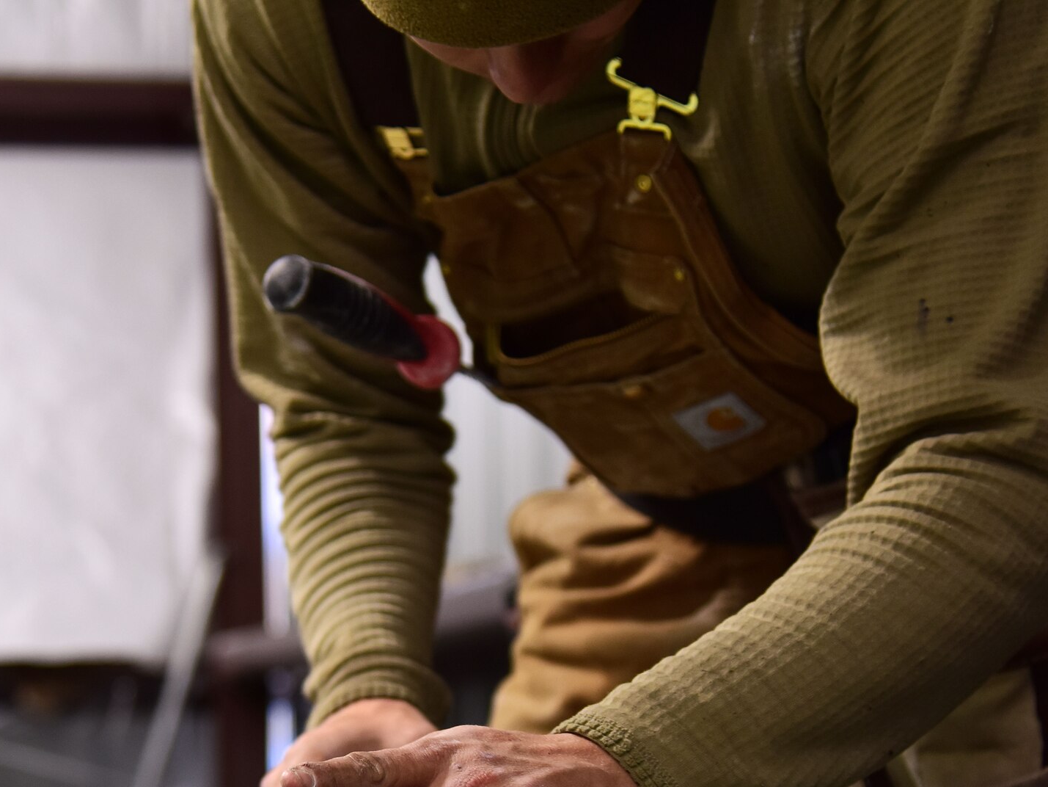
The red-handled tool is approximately 0.04 m in width.
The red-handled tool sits 1.38 m from the camera.
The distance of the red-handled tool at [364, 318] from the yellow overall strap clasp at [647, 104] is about 0.22 m.
